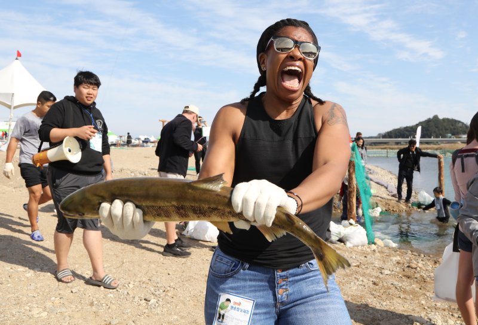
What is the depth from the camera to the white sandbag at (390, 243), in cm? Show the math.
Edges: (382, 241), (397, 244)
Actual size across the line of sight ~ 39.2 cm
Size in pixels = sqrt((397 - 382)**2 + (244 - 241)**2) = 15 px
Focal length ~ 400 px
Depth = focal length * actual size / size in pixels = 400 * 39.2 / 15 = 1045.3 cm
